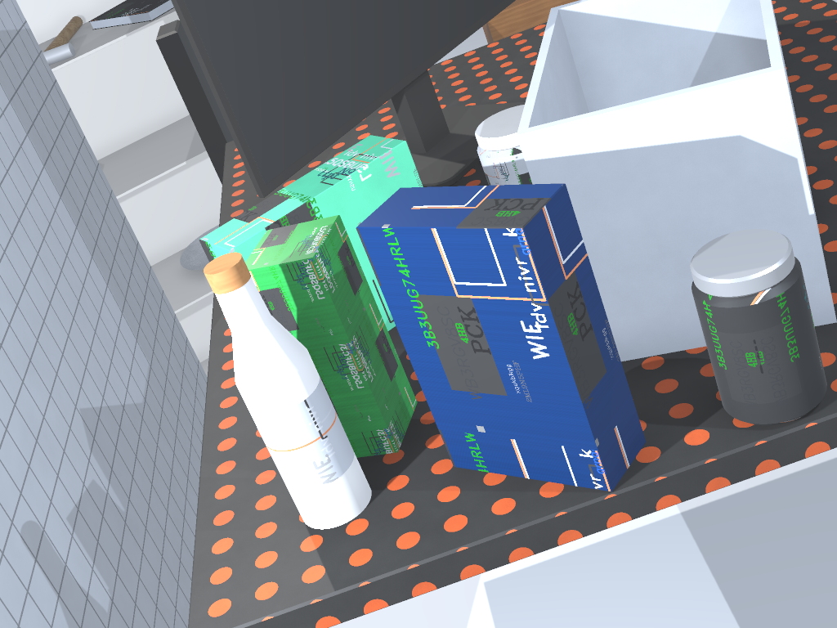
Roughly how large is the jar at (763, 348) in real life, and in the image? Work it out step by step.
Actual span ≈ 14.2 cm
Opposite edges: (734, 231), (782, 422)
Apparent span = sqrt((782 - 734)^2 + (422 - 231)^2) = 197 px
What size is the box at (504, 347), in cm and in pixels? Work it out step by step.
Actual span ≈ 23.3 cm
Opposite edges: (454, 186), (546, 481)
Apparent span = sqrt((546 - 454)^2 + (481 - 186)^2) = 309 px
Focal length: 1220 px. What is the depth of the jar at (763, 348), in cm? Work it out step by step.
Depth = focal length * actual span / apparent span = 1220 * 14.2 / 197 = 87.9 cm
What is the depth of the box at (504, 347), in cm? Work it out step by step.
Depth = focal length * actual span / apparent span = 1220 * 23.3 / 309 = 92.0 cm
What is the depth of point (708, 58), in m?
1.174
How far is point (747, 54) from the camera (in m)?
1.165
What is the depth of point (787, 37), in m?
1.512
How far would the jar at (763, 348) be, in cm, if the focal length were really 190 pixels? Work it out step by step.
Depth = focal length * actual span / apparent span = 190 * 14.2 / 197 = 13.7 cm
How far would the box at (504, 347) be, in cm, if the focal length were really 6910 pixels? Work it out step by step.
Depth = focal length * actual span / apparent span = 6910 * 23.3 / 309 = 521.0 cm
